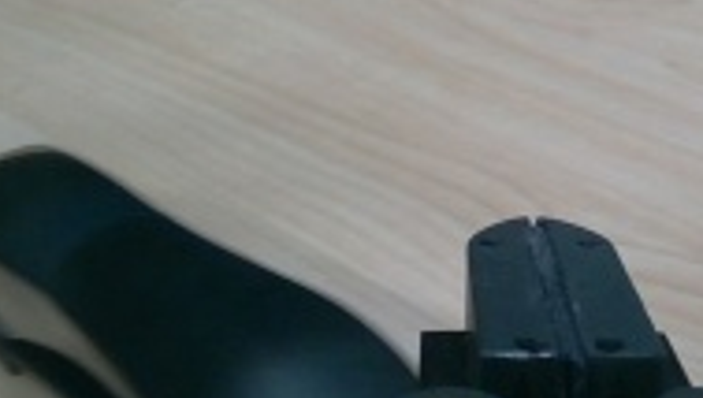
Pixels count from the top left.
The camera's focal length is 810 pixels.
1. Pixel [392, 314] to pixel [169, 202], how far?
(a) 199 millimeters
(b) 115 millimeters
b
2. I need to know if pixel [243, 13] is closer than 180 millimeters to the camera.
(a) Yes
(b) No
b
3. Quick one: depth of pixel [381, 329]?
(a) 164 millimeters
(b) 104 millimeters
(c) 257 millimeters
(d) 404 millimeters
c
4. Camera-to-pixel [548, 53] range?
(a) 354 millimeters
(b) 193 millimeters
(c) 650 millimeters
a
